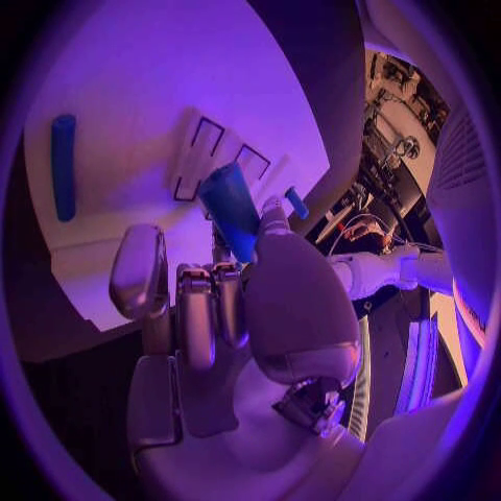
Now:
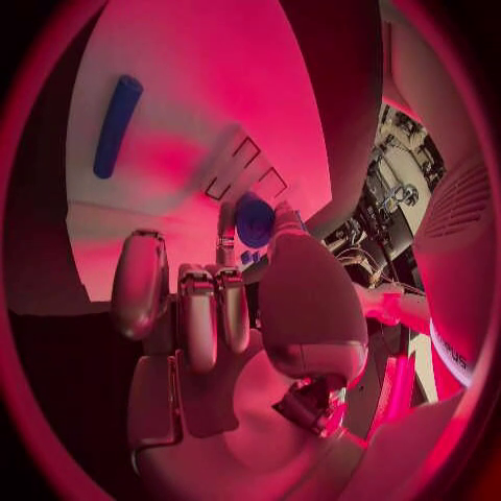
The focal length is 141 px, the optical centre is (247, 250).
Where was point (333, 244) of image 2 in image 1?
[340, 213]
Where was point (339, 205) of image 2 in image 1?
[339, 172]
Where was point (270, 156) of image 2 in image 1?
[242, 134]
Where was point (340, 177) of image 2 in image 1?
[335, 141]
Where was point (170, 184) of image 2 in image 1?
[137, 201]
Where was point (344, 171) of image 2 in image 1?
[338, 133]
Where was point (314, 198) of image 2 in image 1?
[310, 170]
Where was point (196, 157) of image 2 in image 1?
[154, 163]
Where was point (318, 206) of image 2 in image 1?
[316, 177]
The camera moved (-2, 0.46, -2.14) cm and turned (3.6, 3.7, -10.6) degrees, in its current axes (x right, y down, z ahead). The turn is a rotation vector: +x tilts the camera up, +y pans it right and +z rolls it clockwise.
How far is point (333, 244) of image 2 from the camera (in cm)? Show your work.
Same point in image 1: (340, 213)
Lens distortion: too large to triangulate
Depth by eye ≈ 144.5 cm
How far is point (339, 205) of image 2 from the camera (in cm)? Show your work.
Same point in image 1: (339, 172)
Lens distortion: too large to triangulate
Depth by eye ≈ 35.9 cm
